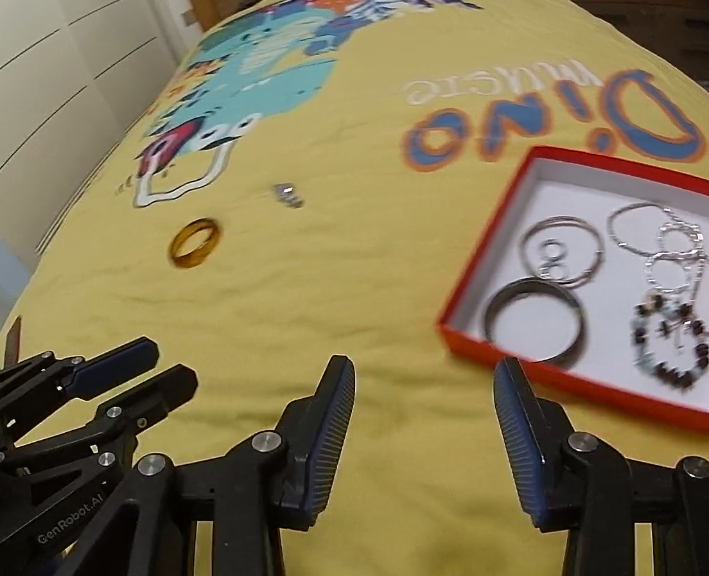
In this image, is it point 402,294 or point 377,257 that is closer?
point 402,294

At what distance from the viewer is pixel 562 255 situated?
0.921ft

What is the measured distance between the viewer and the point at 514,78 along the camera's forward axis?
0.467 metres

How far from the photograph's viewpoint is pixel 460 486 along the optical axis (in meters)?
0.208

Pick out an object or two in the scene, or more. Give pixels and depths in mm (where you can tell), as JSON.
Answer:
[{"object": "dark bangle", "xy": [533, 325]}, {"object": "amber bangle", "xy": [194, 243]}, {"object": "dark beaded bracelet", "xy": [672, 341]}, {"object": "silver chain", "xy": [681, 251]}, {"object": "shallow red box", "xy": [595, 386], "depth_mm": 190}]

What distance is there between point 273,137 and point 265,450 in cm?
56.0

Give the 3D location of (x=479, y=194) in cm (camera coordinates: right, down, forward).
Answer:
(11.6, -8.8, 35.2)

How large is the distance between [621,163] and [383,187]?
0.776ft

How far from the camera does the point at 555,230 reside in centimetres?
29.8

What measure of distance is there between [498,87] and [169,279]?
49.1 centimetres

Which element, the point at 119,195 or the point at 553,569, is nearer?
the point at 553,569

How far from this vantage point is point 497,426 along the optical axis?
0.741 feet

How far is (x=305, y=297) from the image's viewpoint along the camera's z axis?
34.8 centimetres

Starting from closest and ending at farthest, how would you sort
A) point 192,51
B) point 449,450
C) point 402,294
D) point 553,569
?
point 553,569
point 449,450
point 402,294
point 192,51

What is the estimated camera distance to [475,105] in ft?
1.438

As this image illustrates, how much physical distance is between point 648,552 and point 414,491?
147 millimetres

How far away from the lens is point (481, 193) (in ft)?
1.156

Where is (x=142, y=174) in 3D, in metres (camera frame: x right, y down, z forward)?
(-0.450, -0.223, 0.718)
